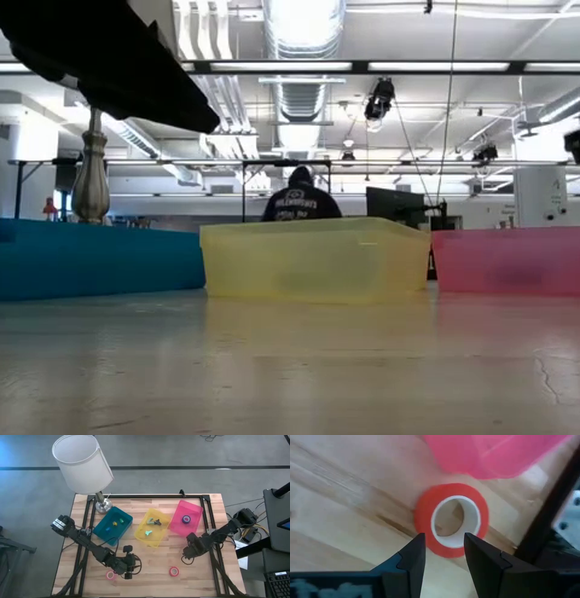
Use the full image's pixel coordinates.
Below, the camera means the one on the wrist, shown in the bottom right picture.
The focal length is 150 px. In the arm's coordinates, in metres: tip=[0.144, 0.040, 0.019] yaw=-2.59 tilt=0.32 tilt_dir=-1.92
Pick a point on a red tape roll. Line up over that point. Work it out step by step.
Red tape roll: pixel (451, 521)
Spot straight below the gripper: (436, 529)
Gap right in the image ≈ 0.015 m
Gap up in the image ≈ 0.007 m
Image right, in the arm's axes = (cos(yaw), sin(yaw)) = (cos(-2.59), sin(-2.59)) = (-0.852, -0.524)
Image up, in the arm's axes = (-sin(yaw), cos(yaw)) = (0.524, -0.852)
Move = gap right × image right + gap up × image up = 0.015 × (-0.852, -0.524) + 0.007 × (0.524, -0.852) = (-0.009, -0.014) m
Target = tip + move = (0.144, 0.040) + (-0.009, -0.014) = (0.135, 0.026) m
Length of the move = √((-0.009)² + (-0.014)²) = 0.017 m
Lined up before the move (within 0.02 m)? 0.017 < 0.02, so yes
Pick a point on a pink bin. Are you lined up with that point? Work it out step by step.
Pink bin: pixel (494, 453)
Spot straight below the gripper: (436, 529)
Gap right in the image ≈ 0.059 m
Gap up in the image ≈ 0.074 m
Image right, in the arm's axes = (cos(yaw), sin(yaw)) = (cos(-2.59), sin(-2.59)) = (-0.852, -0.524)
Image up, in the arm's axes = (-sin(yaw), cos(yaw)) = (0.524, -0.852)
Move = gap right × image right + gap up × image up = 0.059 × (-0.852, -0.524) + 0.074 × (0.524, -0.852) = (-0.011, -0.094) m
Target = tip + move = (0.144, 0.040) + (-0.011, -0.094) = (0.133, -0.054) m
Length of the move = √((-0.011)² + (-0.094)²) = 0.095 m
Lined up (within 0.02 m)? 0.095 ≥ 0.02, so no
